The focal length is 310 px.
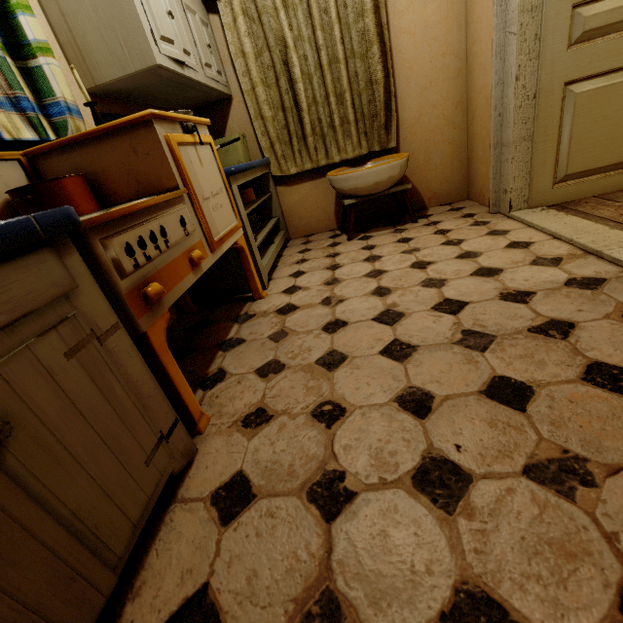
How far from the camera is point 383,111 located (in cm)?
266

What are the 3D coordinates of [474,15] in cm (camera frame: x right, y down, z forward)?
(120, -218, 229)

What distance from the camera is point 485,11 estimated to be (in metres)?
2.14

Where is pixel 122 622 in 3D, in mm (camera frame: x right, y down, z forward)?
(-413, 679, 680)

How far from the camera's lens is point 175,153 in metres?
1.27

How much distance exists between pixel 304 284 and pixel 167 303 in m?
1.15

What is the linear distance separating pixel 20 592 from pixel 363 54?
329 centimetres

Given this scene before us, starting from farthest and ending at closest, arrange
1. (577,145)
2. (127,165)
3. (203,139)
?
(577,145), (203,139), (127,165)

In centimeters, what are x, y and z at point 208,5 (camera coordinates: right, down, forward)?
(-82, -245, 250)

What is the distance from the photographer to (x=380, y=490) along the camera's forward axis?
79cm

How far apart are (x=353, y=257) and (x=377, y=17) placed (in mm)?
1823

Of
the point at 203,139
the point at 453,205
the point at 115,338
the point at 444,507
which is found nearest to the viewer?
the point at 444,507

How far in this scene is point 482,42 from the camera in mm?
2254

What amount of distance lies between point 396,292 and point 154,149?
1.30 meters

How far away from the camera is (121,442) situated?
755 millimetres

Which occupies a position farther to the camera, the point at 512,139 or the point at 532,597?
the point at 512,139

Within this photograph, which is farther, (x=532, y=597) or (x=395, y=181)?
(x=395, y=181)

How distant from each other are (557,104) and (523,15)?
55cm

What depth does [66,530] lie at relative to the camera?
1.96ft

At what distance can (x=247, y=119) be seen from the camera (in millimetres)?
2855

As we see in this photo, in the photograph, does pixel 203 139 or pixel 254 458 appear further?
pixel 203 139

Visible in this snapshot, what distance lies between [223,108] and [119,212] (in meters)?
2.50

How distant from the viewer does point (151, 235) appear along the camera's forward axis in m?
1.02
